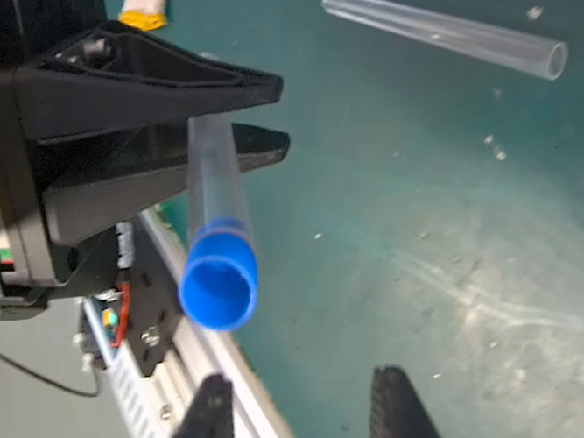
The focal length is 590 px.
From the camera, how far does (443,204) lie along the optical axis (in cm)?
29.4

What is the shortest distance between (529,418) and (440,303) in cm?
5.5

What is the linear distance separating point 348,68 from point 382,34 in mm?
29

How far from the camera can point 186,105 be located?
0.18m

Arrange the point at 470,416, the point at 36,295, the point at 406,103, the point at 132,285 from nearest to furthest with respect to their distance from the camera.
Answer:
the point at 36,295, the point at 470,416, the point at 406,103, the point at 132,285

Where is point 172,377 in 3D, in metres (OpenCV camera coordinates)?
(-0.087, 0.101, 0.458)

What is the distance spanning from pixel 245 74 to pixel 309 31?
7.33 inches

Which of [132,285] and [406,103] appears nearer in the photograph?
[406,103]

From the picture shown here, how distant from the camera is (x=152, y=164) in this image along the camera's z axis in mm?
191

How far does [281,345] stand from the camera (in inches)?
14.85

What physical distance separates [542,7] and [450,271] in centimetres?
12.2

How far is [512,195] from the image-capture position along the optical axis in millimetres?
269

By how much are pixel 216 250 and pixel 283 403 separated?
26.6 centimetres

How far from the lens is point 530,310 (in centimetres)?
26.6

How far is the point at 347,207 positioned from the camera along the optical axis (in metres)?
0.34

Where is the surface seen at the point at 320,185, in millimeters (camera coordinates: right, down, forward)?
(17, -21, 355)

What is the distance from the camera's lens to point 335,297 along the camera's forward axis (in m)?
0.34

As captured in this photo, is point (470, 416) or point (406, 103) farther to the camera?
point (406, 103)

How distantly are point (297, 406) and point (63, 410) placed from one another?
0.30 m

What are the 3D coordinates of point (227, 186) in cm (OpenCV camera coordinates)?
(-1.6, -0.9, 14.8)

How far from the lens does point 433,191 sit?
0.30 meters

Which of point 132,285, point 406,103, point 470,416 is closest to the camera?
point 470,416
